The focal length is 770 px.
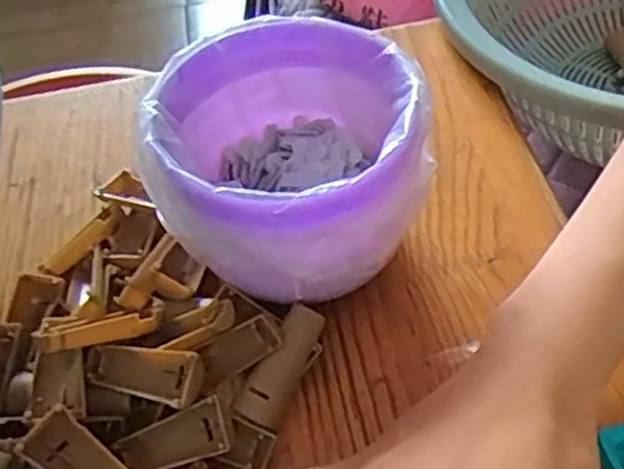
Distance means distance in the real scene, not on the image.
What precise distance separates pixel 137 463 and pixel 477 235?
18.1 centimetres

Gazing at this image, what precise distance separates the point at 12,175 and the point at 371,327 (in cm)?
21.6

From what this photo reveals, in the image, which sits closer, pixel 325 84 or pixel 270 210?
pixel 270 210

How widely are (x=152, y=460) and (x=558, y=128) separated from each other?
286mm

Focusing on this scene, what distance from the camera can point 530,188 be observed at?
38.0 cm

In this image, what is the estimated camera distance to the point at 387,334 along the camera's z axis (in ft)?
1.11

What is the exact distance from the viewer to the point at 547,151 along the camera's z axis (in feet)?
1.73

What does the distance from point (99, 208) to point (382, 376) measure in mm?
167

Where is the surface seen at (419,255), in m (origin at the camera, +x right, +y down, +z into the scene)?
(0.050, 0.010, 0.357)

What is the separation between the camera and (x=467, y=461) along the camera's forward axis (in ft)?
0.78

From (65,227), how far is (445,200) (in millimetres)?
192

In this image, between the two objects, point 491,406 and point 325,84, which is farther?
point 325,84

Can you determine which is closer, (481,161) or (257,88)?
(257,88)

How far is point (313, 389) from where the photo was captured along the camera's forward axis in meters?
0.32

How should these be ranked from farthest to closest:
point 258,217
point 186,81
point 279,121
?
point 279,121
point 186,81
point 258,217

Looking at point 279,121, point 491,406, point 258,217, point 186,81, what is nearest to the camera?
point 491,406

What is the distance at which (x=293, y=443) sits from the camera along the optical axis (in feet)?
1.01

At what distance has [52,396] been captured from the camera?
0.31 m

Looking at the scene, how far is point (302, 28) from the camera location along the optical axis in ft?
1.11

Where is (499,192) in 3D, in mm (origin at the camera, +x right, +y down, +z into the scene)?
(94, -21, 380)

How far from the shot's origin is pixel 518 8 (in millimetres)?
554

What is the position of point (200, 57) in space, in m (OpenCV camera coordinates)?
(-0.047, -0.076, 0.332)

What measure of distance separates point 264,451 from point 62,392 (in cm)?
8.3
